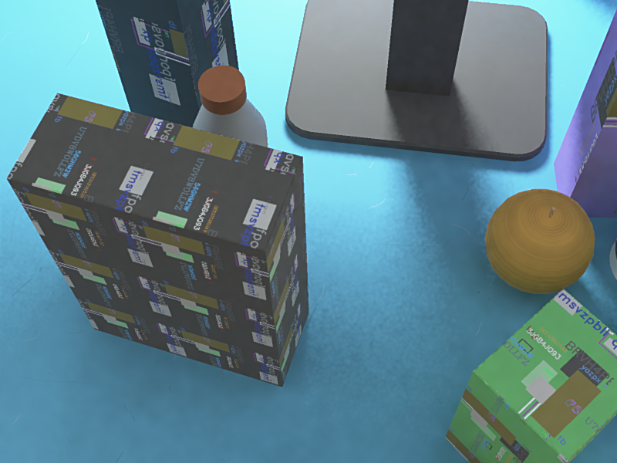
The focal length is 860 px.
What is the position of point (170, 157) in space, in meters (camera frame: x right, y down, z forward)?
(-0.075, -0.040, 0.467)

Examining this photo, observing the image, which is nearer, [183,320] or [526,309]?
[183,320]

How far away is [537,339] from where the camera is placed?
49.0 centimetres

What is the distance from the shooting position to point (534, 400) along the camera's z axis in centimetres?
47.2

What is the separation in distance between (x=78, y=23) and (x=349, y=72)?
0.259 meters

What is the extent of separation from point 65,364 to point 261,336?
17.3cm

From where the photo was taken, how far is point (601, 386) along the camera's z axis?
47.5 centimetres

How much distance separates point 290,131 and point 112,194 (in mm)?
294

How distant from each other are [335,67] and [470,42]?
0.401 ft

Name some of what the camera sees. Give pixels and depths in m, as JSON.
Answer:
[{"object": "box", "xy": [172, 233], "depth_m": 0.455}]

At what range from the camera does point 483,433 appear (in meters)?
0.528

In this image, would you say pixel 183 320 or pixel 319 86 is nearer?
pixel 183 320

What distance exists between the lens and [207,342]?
0.584 m

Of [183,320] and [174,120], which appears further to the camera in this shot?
[174,120]

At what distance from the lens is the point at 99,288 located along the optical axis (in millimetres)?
561

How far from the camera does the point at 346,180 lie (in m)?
0.702

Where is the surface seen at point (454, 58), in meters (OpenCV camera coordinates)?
(0.117, -0.139, 0.690)

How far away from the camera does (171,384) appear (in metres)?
0.618
